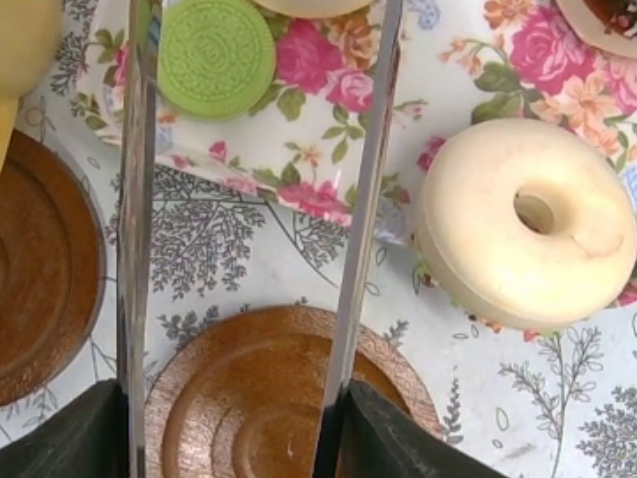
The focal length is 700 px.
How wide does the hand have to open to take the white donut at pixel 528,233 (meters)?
Maybe 0.067 meters.
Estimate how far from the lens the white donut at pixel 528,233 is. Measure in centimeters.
About 20.4 centimeters.
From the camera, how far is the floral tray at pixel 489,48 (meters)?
Maybe 0.244 meters.
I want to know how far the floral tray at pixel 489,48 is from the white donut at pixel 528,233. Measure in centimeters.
roughly 8.1 centimeters
